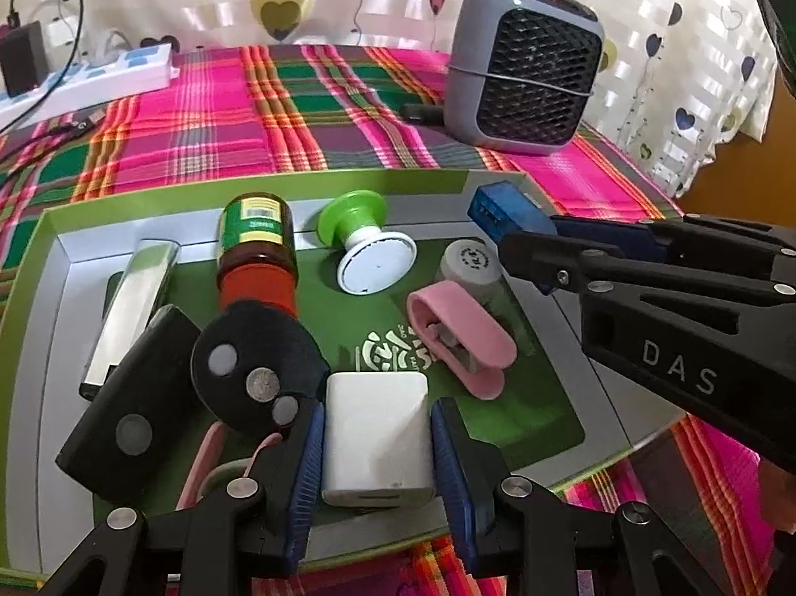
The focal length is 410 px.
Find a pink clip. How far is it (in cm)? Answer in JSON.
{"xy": [446, 317], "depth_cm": 14.4}
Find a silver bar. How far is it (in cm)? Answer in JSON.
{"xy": [149, 269], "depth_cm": 15.0}
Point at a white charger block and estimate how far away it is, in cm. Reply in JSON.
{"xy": [376, 429], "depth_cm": 11.2}
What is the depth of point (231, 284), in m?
0.133
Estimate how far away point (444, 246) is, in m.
0.199
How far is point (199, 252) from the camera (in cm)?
17.0
